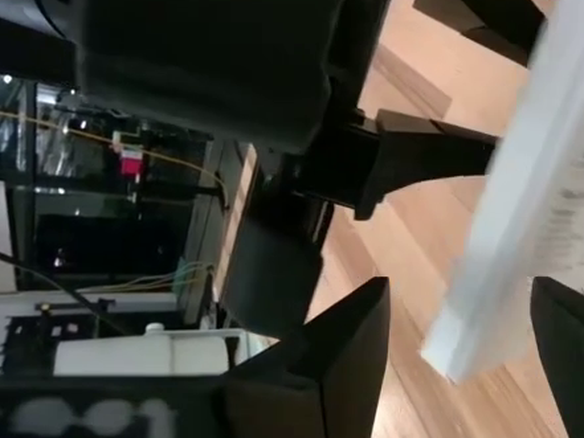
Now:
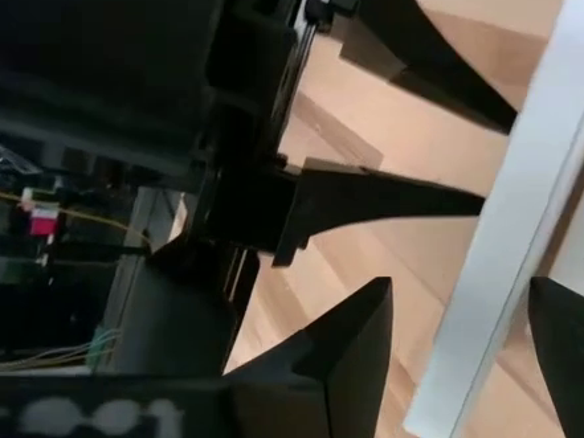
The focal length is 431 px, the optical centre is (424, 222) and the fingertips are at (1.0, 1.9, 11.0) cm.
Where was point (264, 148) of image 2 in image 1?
[346, 107]
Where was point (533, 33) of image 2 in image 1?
out of view
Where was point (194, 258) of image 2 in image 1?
[284, 208]
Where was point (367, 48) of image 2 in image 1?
[443, 2]
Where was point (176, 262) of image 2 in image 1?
[269, 211]
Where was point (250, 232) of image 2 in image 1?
[336, 187]
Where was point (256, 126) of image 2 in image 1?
[341, 86]
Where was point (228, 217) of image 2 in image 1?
[316, 174]
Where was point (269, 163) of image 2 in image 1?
[349, 121]
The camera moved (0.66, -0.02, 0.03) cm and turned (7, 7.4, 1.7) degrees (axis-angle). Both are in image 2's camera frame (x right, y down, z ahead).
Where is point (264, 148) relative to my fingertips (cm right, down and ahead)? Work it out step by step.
Match in image 1: (346, 107)
Lens distortion: small
Without the rotation = (346, 107) rotated by (-7, -7.4, -1.7) degrees = (287, 162)
Disparity in x = 287 - 264 = 23 px
Pixels from centre = 287 - 424 = -137 px
Depth = (focal length * move right - pixels from centre * move ahead) / disparity = (431 * 0.66 - (-137) * 0.03) / 23 = (284.46 - (-4.11)) / 23 = 288.57 / 23 = 12.5 cm
Right of the camera = (x - centre x) * depth / focal length = (264 - 424) * 12.5 / 431 = -4.6 cm
Down from the camera = (y - centre y) * depth / focal length = (148 - 222) * 12.5 / 431 = -2.1 cm
Offset = (right, down, depth) - fingertips = (-4.6, -2.1, 12.5) - (1.0, 1.9, 11.0) = (-5.6, -4.0, 1.5) cm
If I closed now, would that point be between the fingertips? no
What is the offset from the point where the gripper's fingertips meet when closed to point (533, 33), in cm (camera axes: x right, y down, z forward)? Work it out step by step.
Match in image 1: out of view, so can't triangulate
Depth by eye: about 19.2 cm
Right of the camera = (x - centre x) * depth / focal length = (533 - 424) * 19.2 / 431 = 4.9 cm
Down from the camera = (y - centre y) * depth / focal length = (33 - 222) * 19.2 / 431 = -8.4 cm
Offset = (right, down, depth) - fingertips = (4.9, -8.4, 19.2) - (1.0, 1.9, 11.0) = (3.9, -10.3, 8.2) cm
If I closed now, would that point be between the fingertips? no
